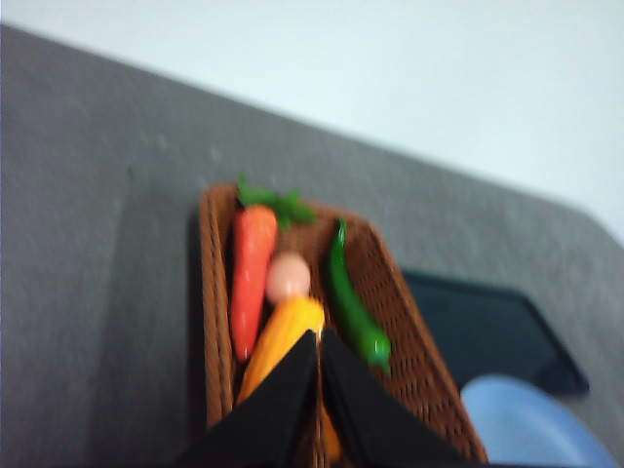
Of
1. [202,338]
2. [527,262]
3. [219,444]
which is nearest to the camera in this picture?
[219,444]

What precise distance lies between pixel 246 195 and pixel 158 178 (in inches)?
5.22

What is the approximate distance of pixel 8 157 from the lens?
16.70 inches

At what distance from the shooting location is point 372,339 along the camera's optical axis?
386 millimetres

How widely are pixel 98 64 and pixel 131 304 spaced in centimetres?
42.7

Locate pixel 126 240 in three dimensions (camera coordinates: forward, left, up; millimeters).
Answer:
(411, 178, -5)

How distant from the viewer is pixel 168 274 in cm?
40.2

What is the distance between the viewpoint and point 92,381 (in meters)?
0.31

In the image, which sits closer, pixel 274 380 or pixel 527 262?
pixel 274 380

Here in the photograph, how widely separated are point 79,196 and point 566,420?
0.53 meters

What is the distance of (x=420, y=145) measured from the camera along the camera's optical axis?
0.88 m

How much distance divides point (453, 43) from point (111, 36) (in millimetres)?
537

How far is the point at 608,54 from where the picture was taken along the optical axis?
813mm

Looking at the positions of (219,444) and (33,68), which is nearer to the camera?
(219,444)

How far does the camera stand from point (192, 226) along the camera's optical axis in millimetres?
462

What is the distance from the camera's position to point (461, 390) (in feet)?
1.47

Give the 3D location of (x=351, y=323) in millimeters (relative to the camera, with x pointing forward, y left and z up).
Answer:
(406, -30, -82)

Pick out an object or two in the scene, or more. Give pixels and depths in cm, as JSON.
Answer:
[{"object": "corn", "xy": [281, 335], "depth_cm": 33.2}, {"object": "red-orange carrot", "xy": [251, 277], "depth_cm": 37.6}, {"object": "green pepper", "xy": [354, 311], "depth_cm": 41.6}, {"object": "pale pink egg-like ball", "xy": [288, 277], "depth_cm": 39.3}, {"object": "basket", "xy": [216, 322], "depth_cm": 30.7}]
